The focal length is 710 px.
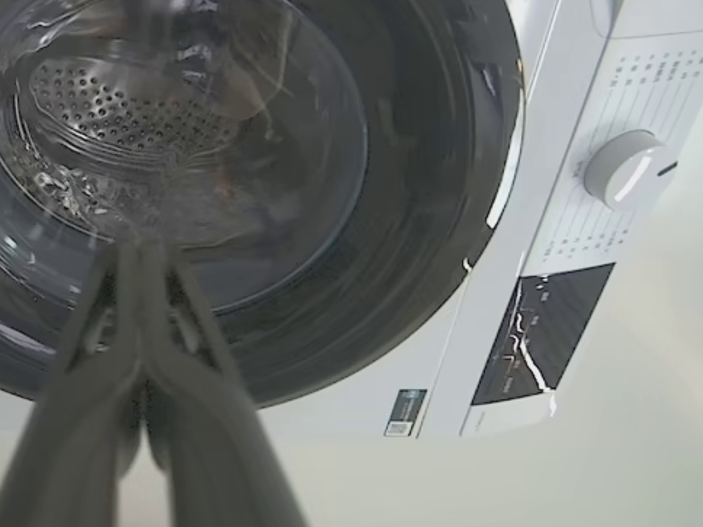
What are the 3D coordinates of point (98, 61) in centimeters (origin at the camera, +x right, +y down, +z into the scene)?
(-18.7, -15.2, 50.9)

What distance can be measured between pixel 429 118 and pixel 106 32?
23.8 centimetres

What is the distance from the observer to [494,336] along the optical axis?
70.0cm

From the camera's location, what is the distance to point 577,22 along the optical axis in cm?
52.7

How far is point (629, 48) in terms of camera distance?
1.804 feet

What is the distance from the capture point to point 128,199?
1.921 feet

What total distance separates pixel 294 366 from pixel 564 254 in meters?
0.239

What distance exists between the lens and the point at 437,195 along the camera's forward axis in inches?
21.62

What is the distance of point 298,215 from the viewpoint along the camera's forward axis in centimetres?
58.6

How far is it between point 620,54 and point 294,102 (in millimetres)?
225

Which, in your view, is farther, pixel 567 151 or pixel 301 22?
pixel 567 151

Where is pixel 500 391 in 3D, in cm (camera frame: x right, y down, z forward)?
(13.4, 12.1, 75.3)

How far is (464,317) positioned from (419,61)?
0.856 ft

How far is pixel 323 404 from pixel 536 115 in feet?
1.068

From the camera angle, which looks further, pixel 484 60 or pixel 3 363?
pixel 3 363

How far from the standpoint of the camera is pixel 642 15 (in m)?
0.537

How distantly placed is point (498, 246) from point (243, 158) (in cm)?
21.7

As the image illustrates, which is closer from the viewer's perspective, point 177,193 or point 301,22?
point 301,22

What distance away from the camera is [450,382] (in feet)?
2.388

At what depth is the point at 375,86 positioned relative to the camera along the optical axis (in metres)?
0.509

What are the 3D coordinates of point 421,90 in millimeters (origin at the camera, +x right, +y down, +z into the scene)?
(45, -115, 503)
